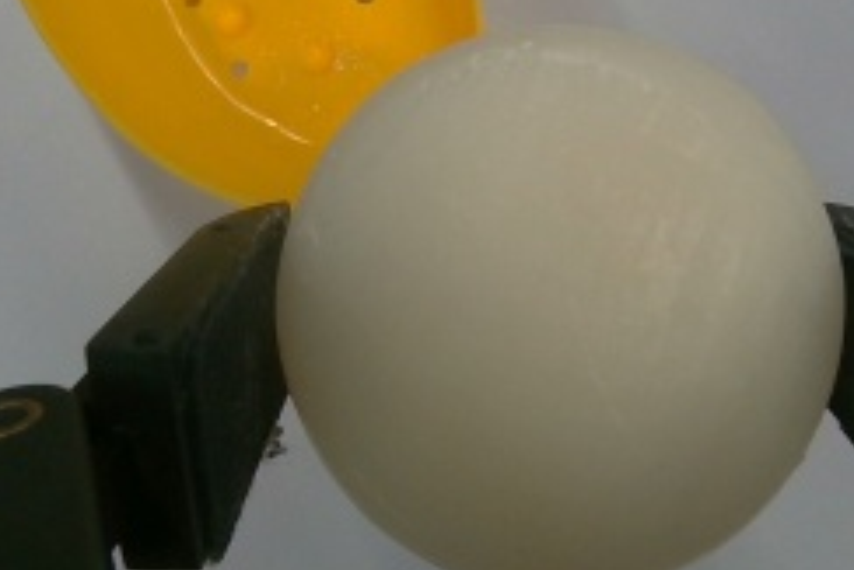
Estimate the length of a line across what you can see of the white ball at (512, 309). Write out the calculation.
Actual size ≈ 6.4 cm
Opposite edges: (281, 309), (841, 309)
Size in the image = 841 - 281 = 560 px
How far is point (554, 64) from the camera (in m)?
0.085
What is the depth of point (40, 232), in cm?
18.4
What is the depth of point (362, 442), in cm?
8.5
